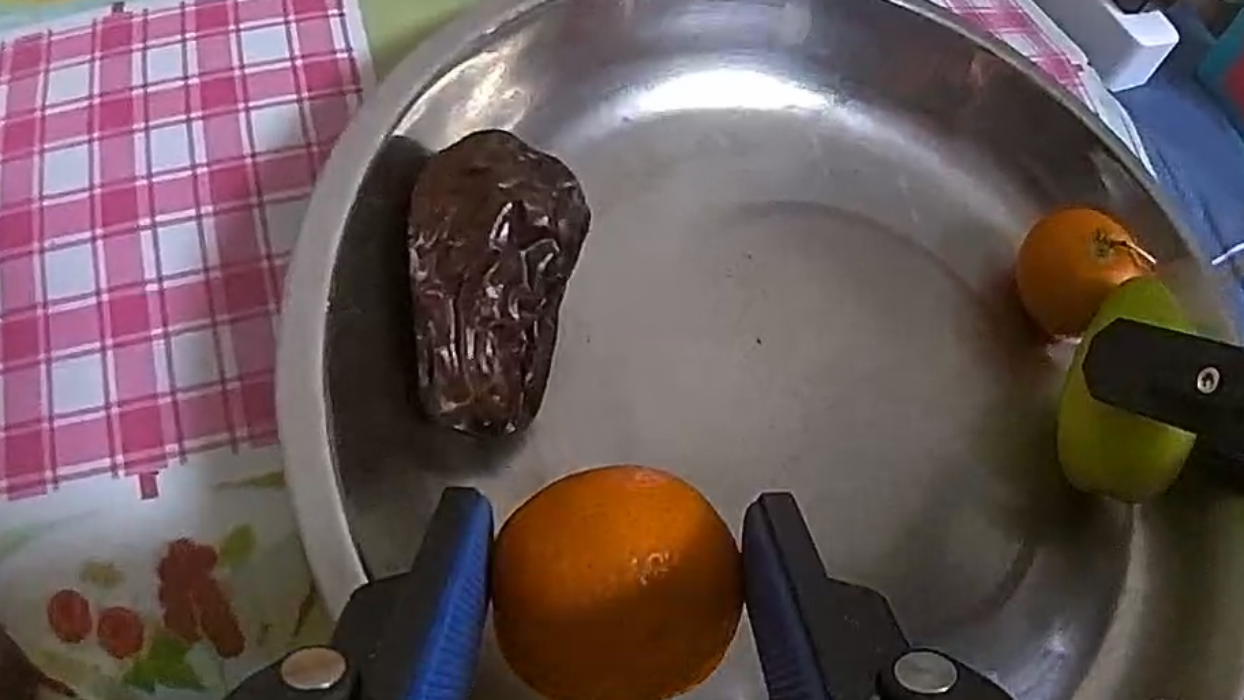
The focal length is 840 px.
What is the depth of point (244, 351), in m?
0.154
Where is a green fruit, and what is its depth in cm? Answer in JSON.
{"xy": [1112, 453], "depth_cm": 16.0}
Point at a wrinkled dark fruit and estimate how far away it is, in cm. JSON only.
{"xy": [498, 213], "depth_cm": 14.1}
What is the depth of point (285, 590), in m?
0.132
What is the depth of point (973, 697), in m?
0.069
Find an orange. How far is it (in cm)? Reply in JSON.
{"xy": [619, 577], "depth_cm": 10.5}
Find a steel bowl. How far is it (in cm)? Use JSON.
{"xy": [816, 171], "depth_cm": 21.3}
